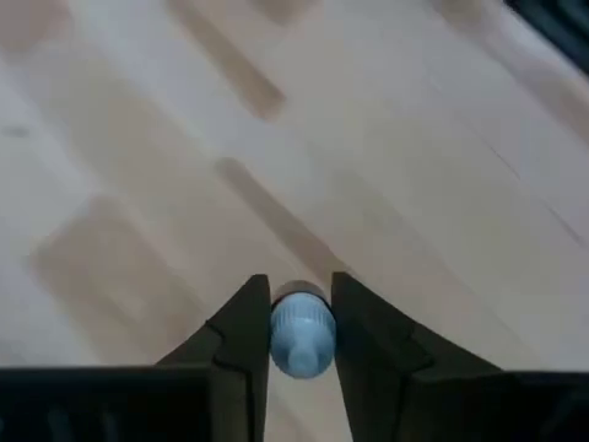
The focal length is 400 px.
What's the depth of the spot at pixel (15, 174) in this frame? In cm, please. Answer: Somewhere near 16.9 centimeters.
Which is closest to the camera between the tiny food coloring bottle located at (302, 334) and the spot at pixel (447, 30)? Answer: Pretty sure it's the tiny food coloring bottle located at (302, 334).
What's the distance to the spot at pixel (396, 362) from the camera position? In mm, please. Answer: 66 millimeters or so.
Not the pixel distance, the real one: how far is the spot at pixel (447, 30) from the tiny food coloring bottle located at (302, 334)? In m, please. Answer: approx 0.158 meters
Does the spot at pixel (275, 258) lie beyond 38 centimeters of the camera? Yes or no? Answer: No
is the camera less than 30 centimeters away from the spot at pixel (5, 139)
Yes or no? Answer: Yes
